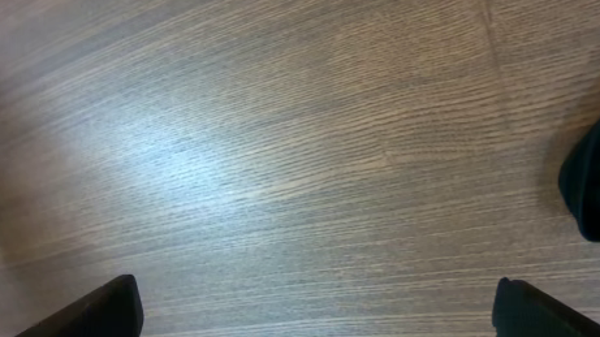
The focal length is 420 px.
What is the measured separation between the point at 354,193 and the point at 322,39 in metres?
0.10

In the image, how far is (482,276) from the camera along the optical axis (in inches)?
9.75

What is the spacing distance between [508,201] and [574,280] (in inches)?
2.18

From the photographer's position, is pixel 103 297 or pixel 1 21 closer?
pixel 103 297

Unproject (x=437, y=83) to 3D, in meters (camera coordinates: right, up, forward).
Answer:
(0.084, 0.052, 0.250)

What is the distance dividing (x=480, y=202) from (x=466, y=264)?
0.127 ft

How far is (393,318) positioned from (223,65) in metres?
0.21

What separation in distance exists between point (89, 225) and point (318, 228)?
0.657 ft

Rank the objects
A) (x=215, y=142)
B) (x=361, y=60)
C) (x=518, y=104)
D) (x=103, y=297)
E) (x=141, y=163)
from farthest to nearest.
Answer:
(x=141, y=163) → (x=215, y=142) → (x=361, y=60) → (x=518, y=104) → (x=103, y=297)

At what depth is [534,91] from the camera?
0.756 ft

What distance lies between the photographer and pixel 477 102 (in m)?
0.24

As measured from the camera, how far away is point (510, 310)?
0.287 ft

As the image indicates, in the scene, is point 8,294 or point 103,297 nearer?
point 103,297

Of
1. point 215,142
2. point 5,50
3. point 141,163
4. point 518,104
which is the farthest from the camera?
point 5,50

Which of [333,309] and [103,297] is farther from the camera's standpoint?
[333,309]

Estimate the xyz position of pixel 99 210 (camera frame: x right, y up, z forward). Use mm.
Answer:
(-162, -33, 356)

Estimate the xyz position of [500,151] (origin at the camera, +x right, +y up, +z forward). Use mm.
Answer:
(117, 10, 239)

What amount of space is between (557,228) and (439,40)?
0.13 metres

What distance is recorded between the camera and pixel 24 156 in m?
0.39

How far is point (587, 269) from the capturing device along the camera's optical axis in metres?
0.23

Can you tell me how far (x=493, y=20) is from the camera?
23.6 centimetres

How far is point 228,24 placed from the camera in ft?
0.99

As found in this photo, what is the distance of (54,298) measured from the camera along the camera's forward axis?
0.38m
